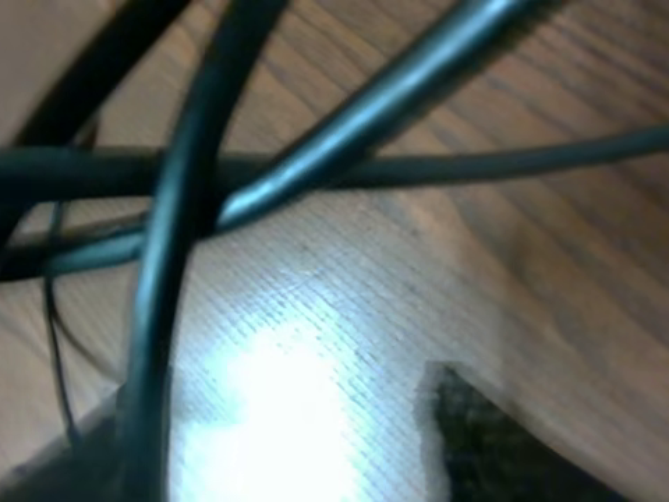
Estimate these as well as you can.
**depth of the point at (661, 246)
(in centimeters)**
15.8 centimeters

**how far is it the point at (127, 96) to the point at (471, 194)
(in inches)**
7.1 inches

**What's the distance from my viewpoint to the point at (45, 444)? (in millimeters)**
250 millimeters

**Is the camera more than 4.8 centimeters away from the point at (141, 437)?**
yes

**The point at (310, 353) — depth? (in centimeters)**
19.7 centimeters

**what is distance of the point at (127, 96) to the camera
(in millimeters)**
230 millimeters

